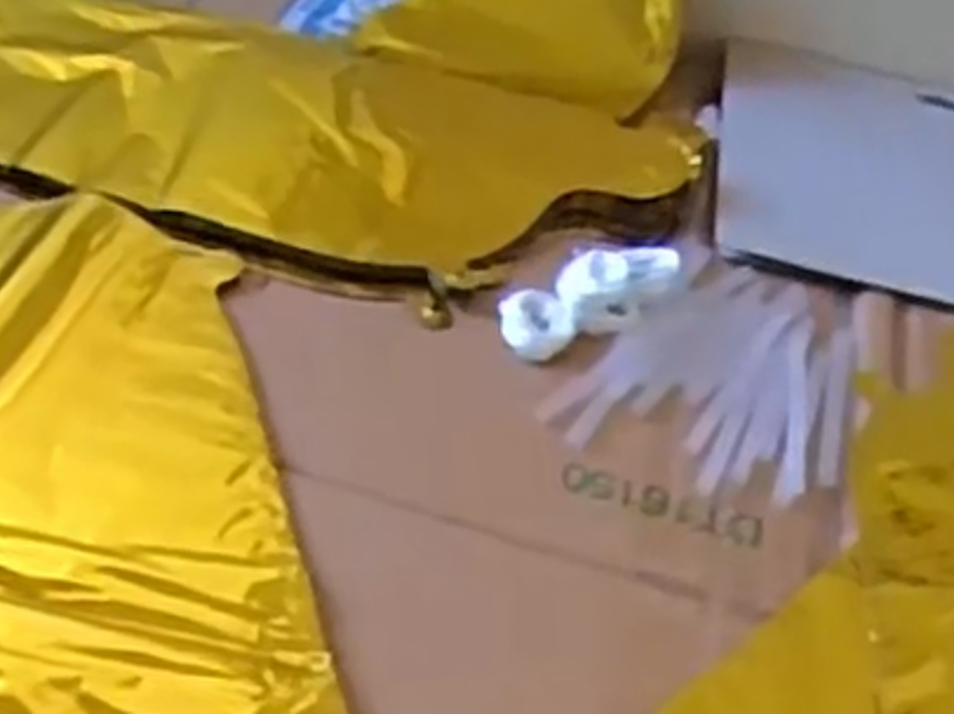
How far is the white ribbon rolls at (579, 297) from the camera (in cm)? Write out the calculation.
Opposite edges: (502, 341), (678, 252)
Real size ~ 7.0 cm
Size in pixels = sqrt((678 - 502)**2 + (341 - 252)**2) = 197 px
Focal length ~ 1530 px
Depth = focal length * real size / size in pixels = 1530 * 7.0 / 197 = 54.4 cm
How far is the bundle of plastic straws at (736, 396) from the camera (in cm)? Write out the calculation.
Opposite edges: (537, 409), (851, 409)
Real size ~ 11.0 cm
Size in pixels = 851 - 537 = 314 px
Depth = focal length * real size / size in pixels = 1530 * 11.0 / 314 = 53.6 cm
